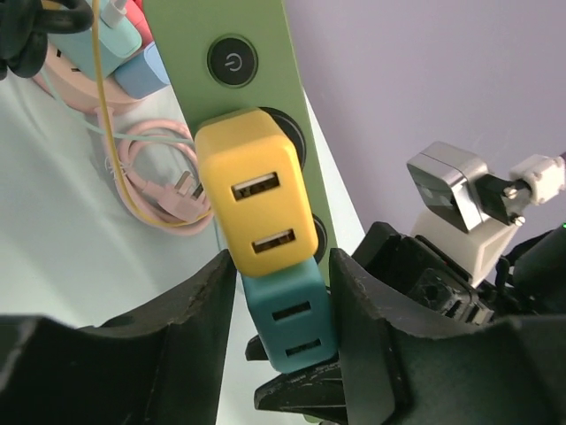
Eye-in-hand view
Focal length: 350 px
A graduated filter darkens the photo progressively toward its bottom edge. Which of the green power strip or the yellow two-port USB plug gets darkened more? the yellow two-port USB plug
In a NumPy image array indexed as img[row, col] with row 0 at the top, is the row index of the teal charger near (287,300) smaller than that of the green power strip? no
